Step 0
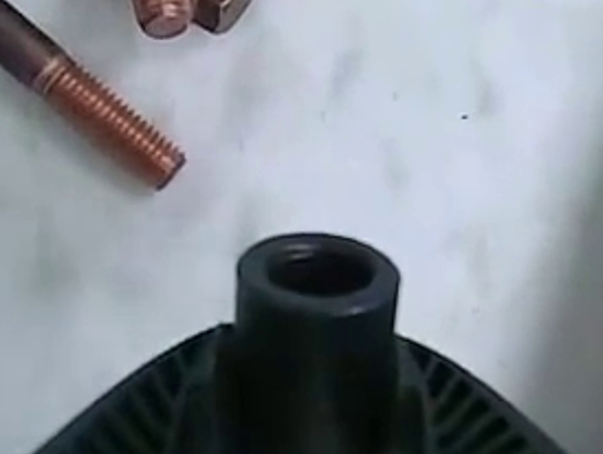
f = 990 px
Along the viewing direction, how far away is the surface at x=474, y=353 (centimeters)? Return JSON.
{"estimate_cm": 19.7}
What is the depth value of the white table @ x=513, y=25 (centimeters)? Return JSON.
{"estimate_cm": 20.9}
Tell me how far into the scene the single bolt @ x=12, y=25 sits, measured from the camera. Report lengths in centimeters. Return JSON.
{"estimate_cm": 18.4}
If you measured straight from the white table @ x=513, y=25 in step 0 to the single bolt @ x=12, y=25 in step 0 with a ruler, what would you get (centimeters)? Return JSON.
{"estimate_cm": 10.1}
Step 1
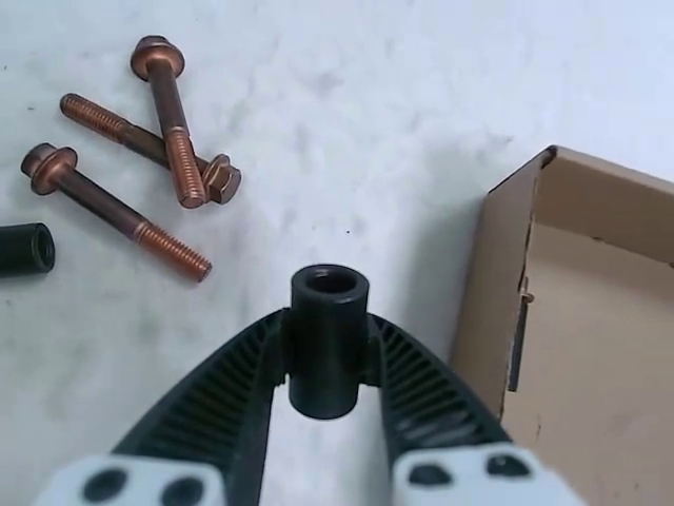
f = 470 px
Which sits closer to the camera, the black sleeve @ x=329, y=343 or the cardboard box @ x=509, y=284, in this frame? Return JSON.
{"estimate": "black sleeve"}
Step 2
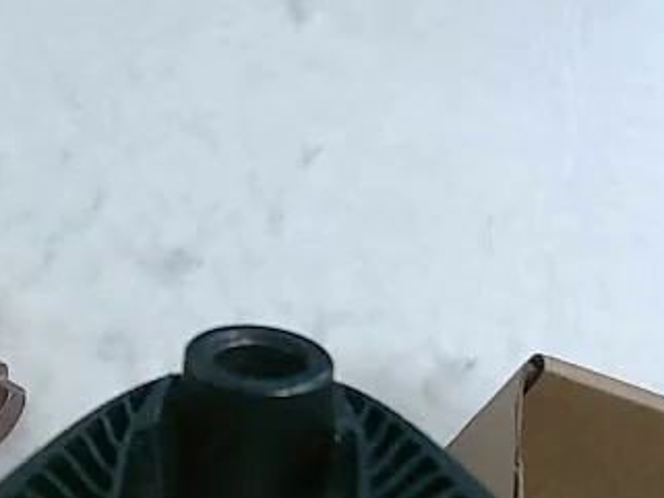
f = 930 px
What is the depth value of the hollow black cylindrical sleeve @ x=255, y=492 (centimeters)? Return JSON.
{"estimate_cm": 12.0}
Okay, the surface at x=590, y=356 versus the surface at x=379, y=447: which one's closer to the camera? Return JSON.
{"estimate": "surface at x=379, y=447"}
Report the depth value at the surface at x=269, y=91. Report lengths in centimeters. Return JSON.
{"estimate_cm": 33.2}
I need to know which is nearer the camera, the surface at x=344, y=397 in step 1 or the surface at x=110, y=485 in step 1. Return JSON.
{"estimate": "surface at x=110, y=485 in step 1"}
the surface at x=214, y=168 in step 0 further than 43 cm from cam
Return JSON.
{"estimate": false}
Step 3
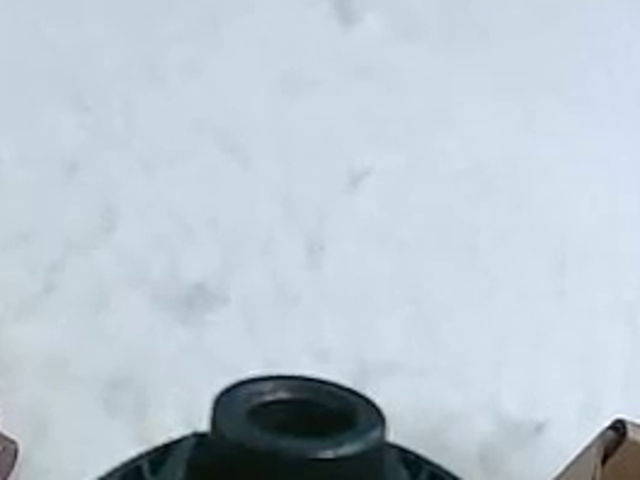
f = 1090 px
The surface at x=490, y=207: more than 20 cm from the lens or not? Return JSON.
{"estimate": true}
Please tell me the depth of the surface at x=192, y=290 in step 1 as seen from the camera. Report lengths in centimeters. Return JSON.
{"estimate_cm": 18.5}
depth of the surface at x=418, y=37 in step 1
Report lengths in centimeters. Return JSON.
{"estimate_cm": 23.3}
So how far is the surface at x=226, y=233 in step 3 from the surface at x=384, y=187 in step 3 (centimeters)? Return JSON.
{"estimate_cm": 5.5}
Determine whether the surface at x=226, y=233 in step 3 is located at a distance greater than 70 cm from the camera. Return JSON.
{"estimate": false}
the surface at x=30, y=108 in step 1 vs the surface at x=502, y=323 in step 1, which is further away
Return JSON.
{"estimate": "surface at x=30, y=108 in step 1"}
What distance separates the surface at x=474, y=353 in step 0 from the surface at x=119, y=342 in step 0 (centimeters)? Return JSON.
{"estimate_cm": 6.9}
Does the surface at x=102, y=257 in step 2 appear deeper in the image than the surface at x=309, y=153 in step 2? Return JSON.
{"estimate": false}
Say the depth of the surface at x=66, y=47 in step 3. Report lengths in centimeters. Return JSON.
{"estimate_cm": 31.2}
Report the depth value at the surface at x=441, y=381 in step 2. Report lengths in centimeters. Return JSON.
{"estimate_cm": 27.3}
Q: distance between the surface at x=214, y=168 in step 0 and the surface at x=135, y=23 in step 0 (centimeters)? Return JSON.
{"estimate_cm": 3.3}
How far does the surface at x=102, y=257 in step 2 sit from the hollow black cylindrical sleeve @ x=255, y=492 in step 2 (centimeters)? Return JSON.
{"estimate_cm": 15.3}
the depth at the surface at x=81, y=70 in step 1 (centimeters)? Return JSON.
{"estimate_cm": 19.9}
